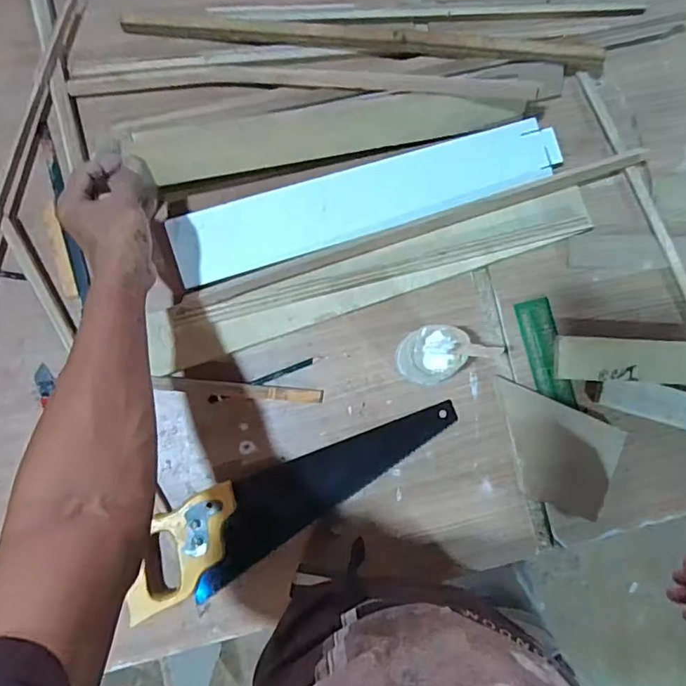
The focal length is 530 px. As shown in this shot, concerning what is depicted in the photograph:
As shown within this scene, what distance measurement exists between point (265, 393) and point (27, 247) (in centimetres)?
31.1

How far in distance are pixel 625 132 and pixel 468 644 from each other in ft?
2.082

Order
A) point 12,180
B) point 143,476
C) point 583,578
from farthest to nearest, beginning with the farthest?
point 583,578, point 12,180, point 143,476

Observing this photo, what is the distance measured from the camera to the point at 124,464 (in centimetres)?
36.7

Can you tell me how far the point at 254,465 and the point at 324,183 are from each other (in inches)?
13.38

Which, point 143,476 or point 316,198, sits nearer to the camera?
point 143,476

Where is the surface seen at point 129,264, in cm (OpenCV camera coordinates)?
(-18.7, -6.9, 47.5)

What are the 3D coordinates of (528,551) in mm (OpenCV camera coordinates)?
(221, 248, 615)

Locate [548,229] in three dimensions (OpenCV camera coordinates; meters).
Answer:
(0.252, -0.138, 0.640)

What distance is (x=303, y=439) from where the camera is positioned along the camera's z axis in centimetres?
61.5

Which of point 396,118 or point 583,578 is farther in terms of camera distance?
point 583,578

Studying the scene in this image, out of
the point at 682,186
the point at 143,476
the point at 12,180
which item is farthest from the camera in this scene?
the point at 682,186

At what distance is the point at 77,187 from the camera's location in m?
0.510

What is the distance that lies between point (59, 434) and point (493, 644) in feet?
1.095

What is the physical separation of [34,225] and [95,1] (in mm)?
268

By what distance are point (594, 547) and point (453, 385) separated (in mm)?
998

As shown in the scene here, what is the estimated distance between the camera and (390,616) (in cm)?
38.8

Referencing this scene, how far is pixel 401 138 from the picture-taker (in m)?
0.634

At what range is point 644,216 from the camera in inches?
25.65

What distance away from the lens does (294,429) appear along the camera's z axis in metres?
0.617

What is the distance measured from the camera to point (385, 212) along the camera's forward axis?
0.628 metres

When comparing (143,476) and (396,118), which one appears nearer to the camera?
(143,476)

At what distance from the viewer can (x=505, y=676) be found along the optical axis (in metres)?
0.320
